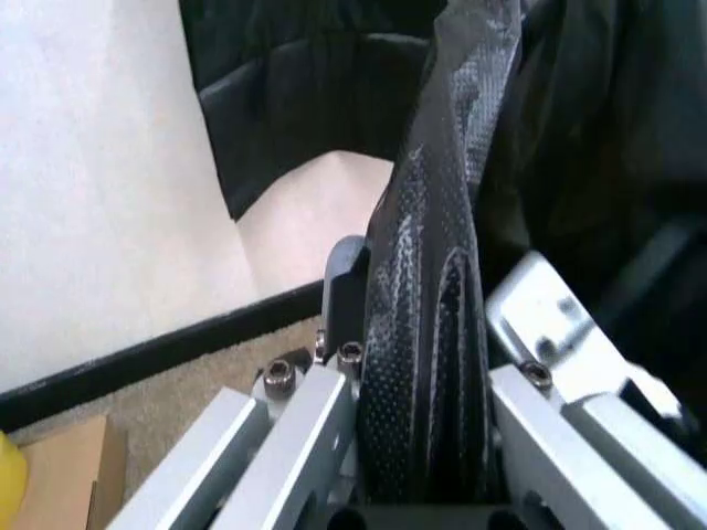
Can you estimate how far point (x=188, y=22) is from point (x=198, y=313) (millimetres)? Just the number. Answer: 320
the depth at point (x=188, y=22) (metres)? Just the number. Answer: 0.305
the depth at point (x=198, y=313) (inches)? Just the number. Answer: 20.9
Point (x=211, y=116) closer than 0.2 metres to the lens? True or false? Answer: False.
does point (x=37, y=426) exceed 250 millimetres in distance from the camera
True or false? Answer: True.
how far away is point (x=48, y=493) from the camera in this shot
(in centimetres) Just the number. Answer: 38.8
